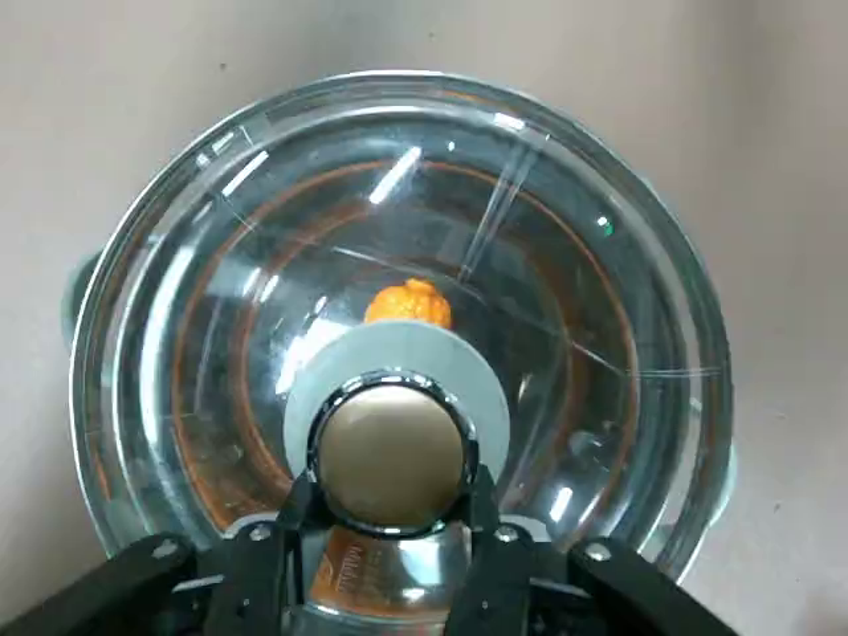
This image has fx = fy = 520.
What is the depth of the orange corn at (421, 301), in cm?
23.6
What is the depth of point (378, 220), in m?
0.216
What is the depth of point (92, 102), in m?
0.337
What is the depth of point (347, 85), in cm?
18.0
